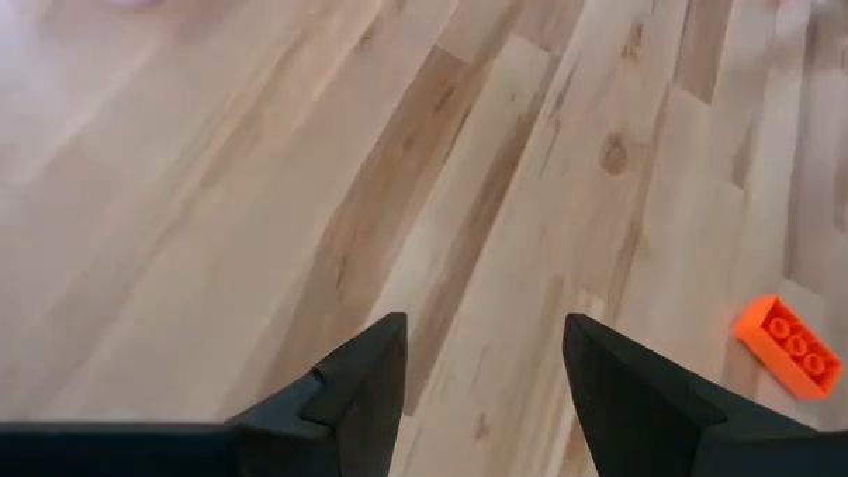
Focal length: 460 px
* **estimated depth of the orange block near (775, 335) (centimeters):** 28.9
* **lateral correction for the orange block near (775, 335) (centimeters; count right as positive):** 19.7
